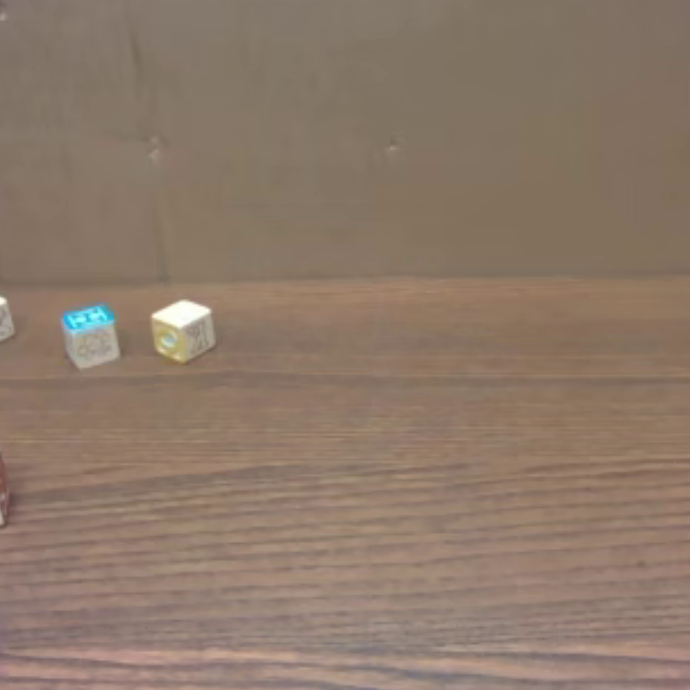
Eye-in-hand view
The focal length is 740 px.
Q: Could you tell me the width of the small cube at <182, 332>, in cm? A rough figure will do.
A: roughly 4 centimeters
